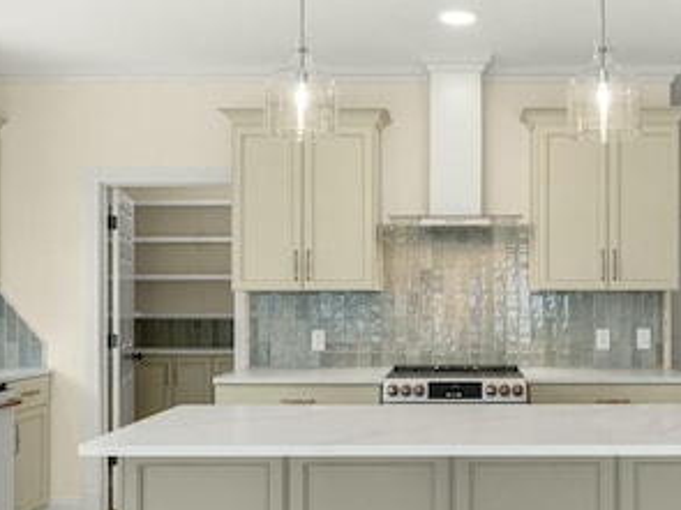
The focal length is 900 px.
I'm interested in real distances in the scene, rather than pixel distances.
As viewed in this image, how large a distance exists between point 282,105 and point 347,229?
2013 millimetres

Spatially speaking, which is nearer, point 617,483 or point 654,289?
point 617,483

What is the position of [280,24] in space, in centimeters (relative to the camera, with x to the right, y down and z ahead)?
(-27, -109, 436)

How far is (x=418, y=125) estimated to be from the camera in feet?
16.7

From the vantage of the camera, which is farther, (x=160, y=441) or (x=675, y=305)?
(x=675, y=305)

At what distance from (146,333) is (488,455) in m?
5.04

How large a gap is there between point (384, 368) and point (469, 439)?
248 centimetres

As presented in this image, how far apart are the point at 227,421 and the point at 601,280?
7.94 feet

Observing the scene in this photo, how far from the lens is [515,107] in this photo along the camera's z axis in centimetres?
498

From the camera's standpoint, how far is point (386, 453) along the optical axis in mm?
2486

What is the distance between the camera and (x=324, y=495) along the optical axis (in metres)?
2.71

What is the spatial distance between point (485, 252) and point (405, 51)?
47.2 inches

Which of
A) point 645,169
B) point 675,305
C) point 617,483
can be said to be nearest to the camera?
point 617,483

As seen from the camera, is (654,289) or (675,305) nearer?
(654,289)

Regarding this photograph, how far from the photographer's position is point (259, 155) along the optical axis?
16.0ft

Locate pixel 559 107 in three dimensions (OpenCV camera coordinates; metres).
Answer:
(1.21, -0.81, 4.85)

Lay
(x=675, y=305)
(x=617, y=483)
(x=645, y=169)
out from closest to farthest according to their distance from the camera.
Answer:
1. (x=617, y=483)
2. (x=645, y=169)
3. (x=675, y=305)

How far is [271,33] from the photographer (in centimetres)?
452

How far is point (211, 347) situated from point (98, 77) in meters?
2.44

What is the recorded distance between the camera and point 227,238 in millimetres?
6888

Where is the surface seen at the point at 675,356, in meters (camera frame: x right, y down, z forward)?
(2.63, 0.80, 6.76)

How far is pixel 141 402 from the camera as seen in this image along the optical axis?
7.09 meters

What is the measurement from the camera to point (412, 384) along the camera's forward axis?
173 inches
